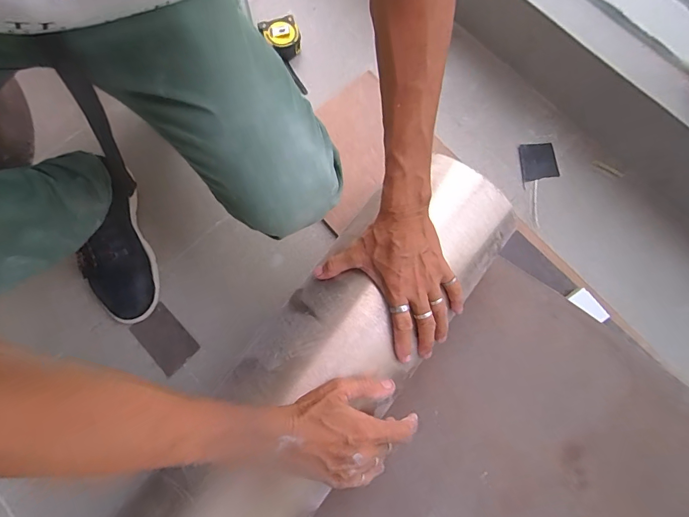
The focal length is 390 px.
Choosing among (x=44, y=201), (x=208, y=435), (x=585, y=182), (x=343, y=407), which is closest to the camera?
(x=208, y=435)

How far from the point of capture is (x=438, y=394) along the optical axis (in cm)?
55.8

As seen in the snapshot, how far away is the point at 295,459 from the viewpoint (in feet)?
1.213

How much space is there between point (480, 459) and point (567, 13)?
2.212 ft

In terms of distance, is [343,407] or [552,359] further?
[552,359]

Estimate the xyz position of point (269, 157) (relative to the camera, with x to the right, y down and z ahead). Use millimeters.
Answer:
(-66, -89, 336)

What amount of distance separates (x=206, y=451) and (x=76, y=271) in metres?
0.453

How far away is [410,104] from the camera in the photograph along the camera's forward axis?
0.366 m

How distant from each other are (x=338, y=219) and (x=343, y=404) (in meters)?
0.327

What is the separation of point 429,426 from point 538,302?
0.245m

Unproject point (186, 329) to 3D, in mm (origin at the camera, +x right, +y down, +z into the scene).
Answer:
(-246, 110, 586)

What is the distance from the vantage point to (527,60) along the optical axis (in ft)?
2.269

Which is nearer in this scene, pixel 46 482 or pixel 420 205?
pixel 420 205

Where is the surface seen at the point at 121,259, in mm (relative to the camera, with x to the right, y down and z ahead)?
(-342, 2, 573)

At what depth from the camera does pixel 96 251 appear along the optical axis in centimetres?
56.8

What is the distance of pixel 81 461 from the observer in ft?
0.709

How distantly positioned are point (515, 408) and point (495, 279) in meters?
0.186

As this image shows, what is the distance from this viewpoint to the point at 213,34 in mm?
331

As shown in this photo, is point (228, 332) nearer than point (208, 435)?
No

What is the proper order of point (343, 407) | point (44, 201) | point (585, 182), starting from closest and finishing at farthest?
point (343, 407), point (44, 201), point (585, 182)

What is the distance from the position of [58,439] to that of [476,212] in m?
0.444

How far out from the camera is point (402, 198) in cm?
40.3

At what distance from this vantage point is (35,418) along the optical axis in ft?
0.661
